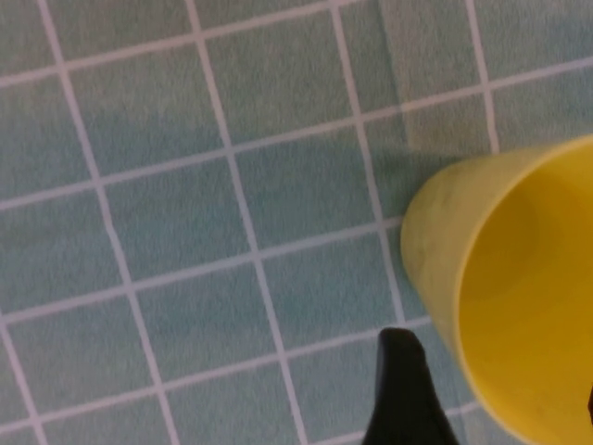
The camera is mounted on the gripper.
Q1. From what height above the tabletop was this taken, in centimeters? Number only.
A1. 20.7

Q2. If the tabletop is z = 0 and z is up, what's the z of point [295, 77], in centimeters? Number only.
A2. 0.0

